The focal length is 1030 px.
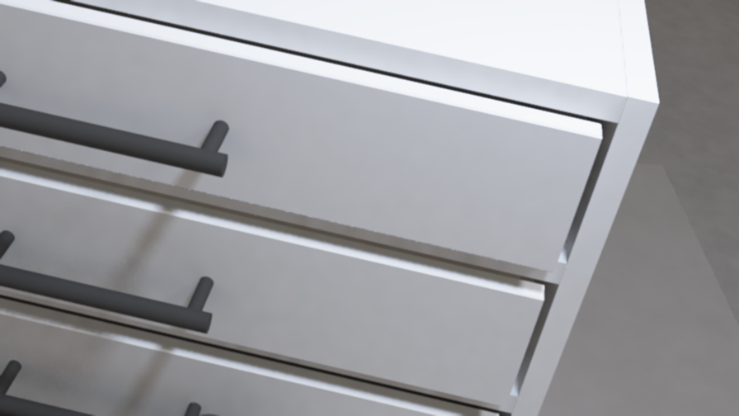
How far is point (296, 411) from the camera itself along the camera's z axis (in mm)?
600

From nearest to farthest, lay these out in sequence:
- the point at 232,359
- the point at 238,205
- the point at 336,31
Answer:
the point at 336,31, the point at 238,205, the point at 232,359

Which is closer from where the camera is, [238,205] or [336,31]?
[336,31]

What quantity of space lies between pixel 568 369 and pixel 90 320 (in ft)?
1.184

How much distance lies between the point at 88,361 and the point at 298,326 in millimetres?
134

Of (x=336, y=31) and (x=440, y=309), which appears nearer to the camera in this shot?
(x=336, y=31)

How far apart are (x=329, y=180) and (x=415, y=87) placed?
65 millimetres

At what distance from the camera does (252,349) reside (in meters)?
0.593

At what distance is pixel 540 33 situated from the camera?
1.645 feet

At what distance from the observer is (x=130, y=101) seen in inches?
19.38

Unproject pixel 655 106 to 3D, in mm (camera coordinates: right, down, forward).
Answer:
(129, -45, 465)

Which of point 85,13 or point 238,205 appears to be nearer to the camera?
point 85,13

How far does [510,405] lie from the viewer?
1.927 feet

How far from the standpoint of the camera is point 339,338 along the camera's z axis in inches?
22.09

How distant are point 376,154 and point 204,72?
8.9cm

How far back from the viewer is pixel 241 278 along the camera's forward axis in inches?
21.53

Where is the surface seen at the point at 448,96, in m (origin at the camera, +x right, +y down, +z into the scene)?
(0.036, -0.051, 0.470)

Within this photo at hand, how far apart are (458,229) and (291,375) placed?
0.147 meters

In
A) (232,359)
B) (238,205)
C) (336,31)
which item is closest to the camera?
(336,31)

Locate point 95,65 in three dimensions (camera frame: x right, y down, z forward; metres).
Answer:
(-0.129, -0.067, 0.484)

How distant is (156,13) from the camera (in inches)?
18.76

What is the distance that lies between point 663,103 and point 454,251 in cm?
235.4

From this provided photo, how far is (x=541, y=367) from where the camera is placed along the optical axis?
566mm
